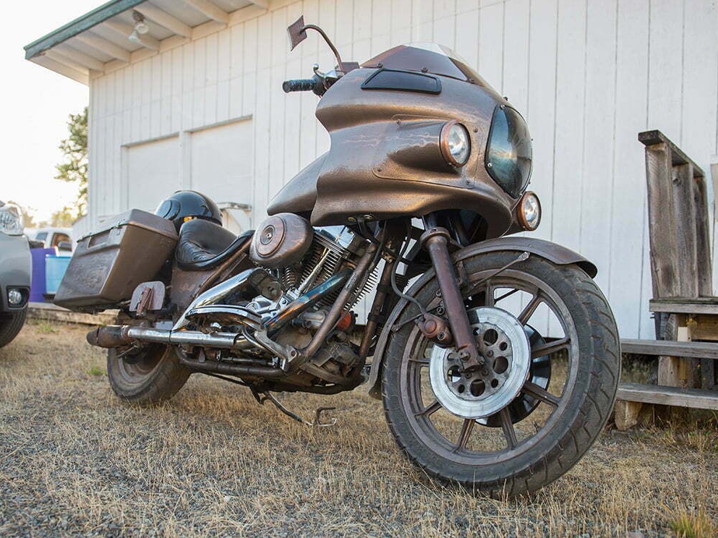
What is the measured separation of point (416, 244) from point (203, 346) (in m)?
1.17

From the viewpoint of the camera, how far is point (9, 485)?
2.13 metres

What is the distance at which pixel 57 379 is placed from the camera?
14.5 feet

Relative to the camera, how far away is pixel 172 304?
3397 mm

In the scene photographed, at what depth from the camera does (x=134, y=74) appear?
31.3 feet

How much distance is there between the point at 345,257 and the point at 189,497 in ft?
3.56

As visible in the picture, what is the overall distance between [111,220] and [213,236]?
578 mm

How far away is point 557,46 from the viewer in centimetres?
521

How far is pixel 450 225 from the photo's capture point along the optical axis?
8.09ft

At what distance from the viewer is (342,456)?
2.60 m

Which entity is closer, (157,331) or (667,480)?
(667,480)

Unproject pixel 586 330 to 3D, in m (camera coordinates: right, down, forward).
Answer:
(0.71, 0.19, 1.91)

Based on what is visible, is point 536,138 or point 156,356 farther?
point 536,138

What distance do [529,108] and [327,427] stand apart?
353 cm

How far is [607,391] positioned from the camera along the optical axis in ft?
6.07

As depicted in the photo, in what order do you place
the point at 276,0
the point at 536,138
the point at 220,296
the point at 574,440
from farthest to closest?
the point at 276,0 > the point at 536,138 > the point at 220,296 > the point at 574,440

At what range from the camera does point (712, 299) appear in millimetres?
3424

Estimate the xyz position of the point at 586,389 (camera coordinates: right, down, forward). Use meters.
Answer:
(0.69, 0.36, 1.86)

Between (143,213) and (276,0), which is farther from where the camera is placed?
(276,0)

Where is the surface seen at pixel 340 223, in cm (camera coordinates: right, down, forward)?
(-7, -18, 245)

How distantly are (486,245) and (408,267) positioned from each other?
0.58 m

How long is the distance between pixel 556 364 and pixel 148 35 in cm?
739

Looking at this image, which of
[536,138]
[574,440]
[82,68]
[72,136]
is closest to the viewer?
[574,440]
